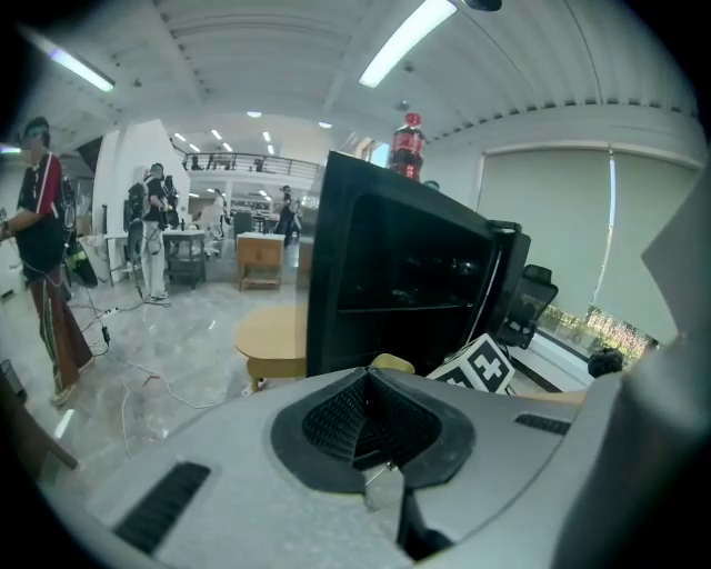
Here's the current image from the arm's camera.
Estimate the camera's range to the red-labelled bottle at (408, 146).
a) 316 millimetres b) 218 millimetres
b
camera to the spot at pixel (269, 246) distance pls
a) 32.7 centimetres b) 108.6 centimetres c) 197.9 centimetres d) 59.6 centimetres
c
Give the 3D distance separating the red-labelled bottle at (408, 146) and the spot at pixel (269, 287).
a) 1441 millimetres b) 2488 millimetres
b
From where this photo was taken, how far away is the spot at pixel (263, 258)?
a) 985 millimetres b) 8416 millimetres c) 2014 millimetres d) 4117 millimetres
c
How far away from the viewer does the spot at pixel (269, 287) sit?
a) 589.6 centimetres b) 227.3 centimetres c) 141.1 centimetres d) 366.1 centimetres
b
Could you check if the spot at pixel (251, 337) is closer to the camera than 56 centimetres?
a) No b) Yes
a
